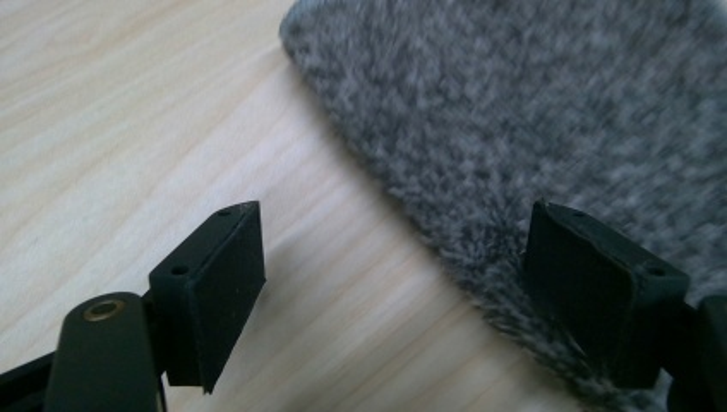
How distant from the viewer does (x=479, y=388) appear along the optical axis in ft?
0.337

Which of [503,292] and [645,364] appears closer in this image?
[645,364]

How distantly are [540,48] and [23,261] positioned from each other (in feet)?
0.561

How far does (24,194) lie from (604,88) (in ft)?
0.603

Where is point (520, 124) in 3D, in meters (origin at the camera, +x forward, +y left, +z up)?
(0.109, -0.046, 0.024)

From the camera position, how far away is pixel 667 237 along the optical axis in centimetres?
9.8

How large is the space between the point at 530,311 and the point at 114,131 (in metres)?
0.137

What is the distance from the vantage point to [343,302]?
0.108 metres

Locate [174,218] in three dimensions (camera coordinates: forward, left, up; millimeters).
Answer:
(114, 58, -4)

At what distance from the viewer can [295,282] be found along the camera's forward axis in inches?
4.31

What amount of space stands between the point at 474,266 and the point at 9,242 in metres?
0.133

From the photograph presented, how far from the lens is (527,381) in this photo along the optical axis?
0.338 ft

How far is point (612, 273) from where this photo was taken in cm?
6.9

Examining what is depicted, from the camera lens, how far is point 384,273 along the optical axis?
0.366 ft

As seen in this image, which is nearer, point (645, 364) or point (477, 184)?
point (645, 364)

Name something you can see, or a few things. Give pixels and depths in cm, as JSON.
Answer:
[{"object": "towel", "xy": [534, 129], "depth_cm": 10.9}]

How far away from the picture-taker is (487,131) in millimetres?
106

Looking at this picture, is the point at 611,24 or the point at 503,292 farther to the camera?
the point at 611,24
